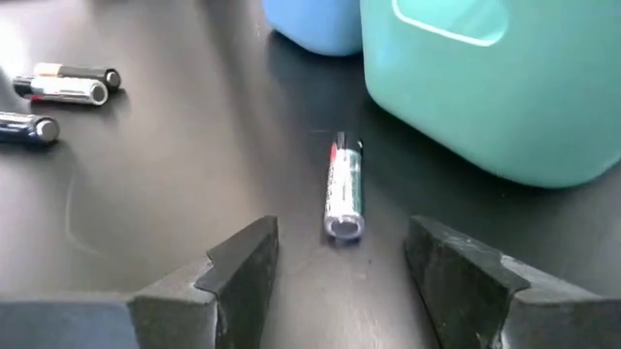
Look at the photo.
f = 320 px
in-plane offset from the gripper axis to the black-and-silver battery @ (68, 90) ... 12.3 cm left, then 4.3 cm up
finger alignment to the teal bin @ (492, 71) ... 3.7 cm right, then 5.3 cm up
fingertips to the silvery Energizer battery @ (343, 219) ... 1.7 cm
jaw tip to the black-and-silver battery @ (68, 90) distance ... 14.1 cm
